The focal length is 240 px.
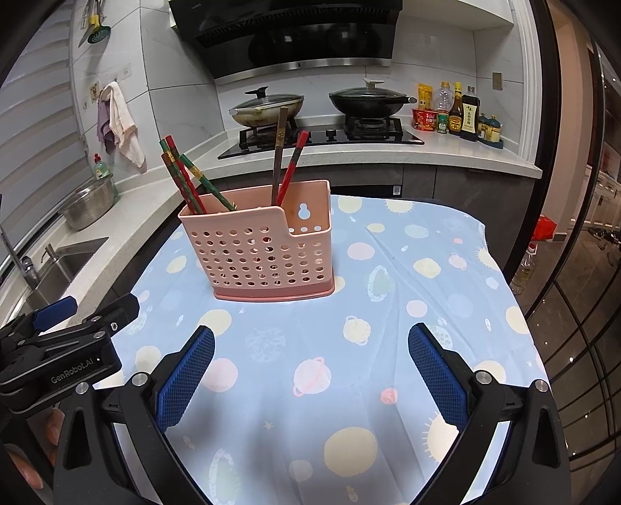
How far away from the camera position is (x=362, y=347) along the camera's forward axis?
0.266 metres

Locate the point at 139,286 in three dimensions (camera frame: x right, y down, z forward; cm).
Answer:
(-33.6, 4.9, 37.9)

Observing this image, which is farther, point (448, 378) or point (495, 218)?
point (495, 218)

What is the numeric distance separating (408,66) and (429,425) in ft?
4.577

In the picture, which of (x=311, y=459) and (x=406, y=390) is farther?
(x=406, y=390)

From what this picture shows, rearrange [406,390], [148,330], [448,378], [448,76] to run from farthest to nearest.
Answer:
[448,76], [148,330], [406,390], [448,378]

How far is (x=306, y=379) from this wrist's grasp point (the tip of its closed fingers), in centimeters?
14.7

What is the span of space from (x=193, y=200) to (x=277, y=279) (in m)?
0.156

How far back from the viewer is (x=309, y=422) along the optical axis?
0.669 ft

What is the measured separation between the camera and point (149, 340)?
0.289 m

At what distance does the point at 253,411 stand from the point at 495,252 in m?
1.136

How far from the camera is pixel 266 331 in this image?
0.968ft

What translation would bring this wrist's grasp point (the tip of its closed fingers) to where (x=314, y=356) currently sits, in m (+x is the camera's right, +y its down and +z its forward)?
(0.002, 0.073, 0.135)

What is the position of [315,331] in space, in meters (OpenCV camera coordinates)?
(0.005, 0.087, 0.291)

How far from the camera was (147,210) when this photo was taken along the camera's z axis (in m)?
0.527

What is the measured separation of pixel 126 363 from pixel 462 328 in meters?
0.478

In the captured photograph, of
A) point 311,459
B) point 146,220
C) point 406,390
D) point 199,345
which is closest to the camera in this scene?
point 199,345

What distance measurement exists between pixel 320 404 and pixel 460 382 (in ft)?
0.644

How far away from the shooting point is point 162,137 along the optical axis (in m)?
0.656

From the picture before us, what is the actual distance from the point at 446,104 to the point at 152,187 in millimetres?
1374

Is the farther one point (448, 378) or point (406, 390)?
point (406, 390)

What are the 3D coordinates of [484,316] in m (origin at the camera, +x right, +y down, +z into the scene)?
(0.242, 0.077, 0.269)

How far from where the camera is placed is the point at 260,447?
18.4cm

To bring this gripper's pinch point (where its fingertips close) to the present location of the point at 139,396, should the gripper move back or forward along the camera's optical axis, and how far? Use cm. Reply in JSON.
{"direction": "back", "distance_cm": 7.7}

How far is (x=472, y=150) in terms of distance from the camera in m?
0.695

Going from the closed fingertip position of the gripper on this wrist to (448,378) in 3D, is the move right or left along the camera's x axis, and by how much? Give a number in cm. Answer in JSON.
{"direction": "right", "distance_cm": 4.6}

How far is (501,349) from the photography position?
22.6cm
